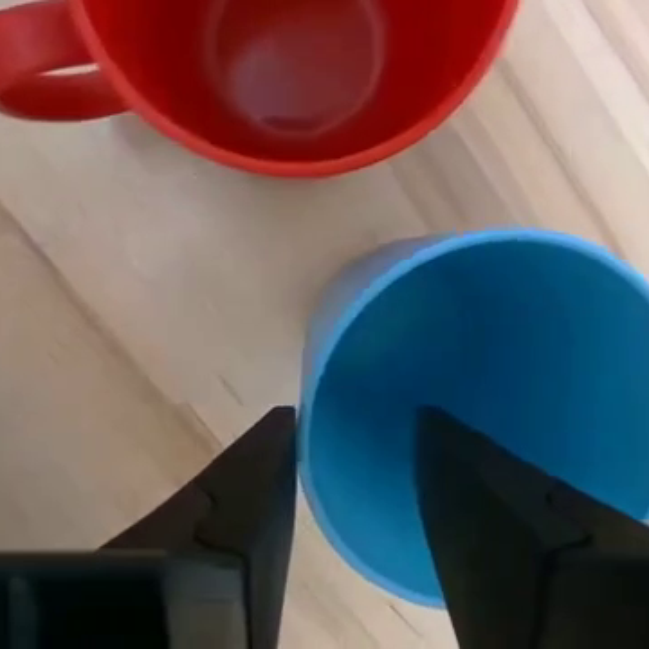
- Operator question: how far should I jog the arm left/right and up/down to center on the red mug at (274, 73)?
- Left: 2.2 centimetres, up: 6.7 centimetres.
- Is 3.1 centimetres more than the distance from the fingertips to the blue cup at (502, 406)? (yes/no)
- No.
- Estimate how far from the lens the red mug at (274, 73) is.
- 19.6 centimetres.
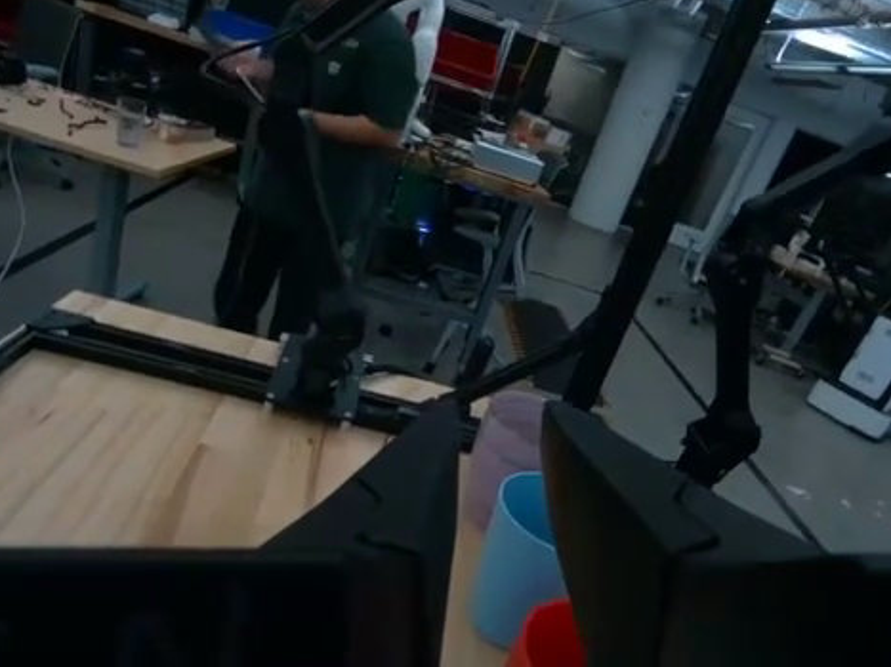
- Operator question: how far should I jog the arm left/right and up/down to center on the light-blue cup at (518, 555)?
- Right: 2.8 centimetres, down: 20.6 centimetres.
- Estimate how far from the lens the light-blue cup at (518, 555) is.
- 38.2 centimetres.
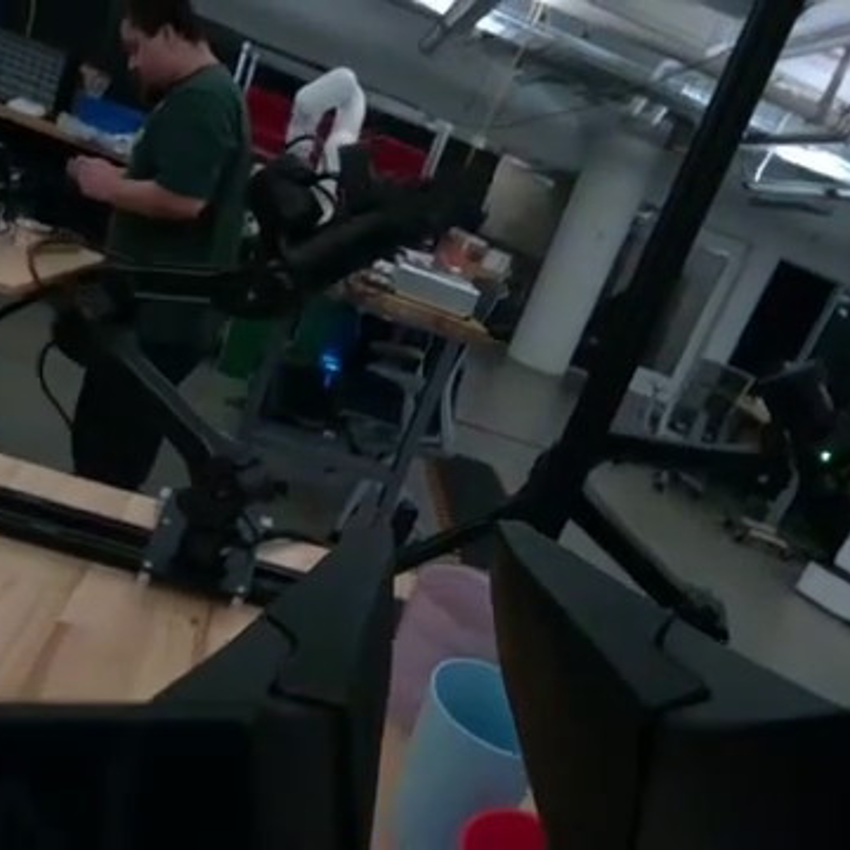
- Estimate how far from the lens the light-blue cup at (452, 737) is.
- 39.7 centimetres.
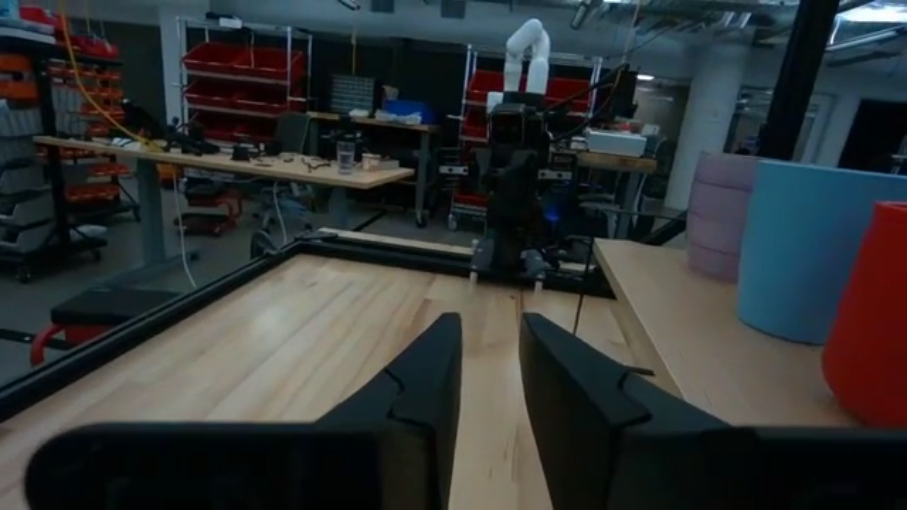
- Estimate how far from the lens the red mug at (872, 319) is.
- 18.7 centimetres.
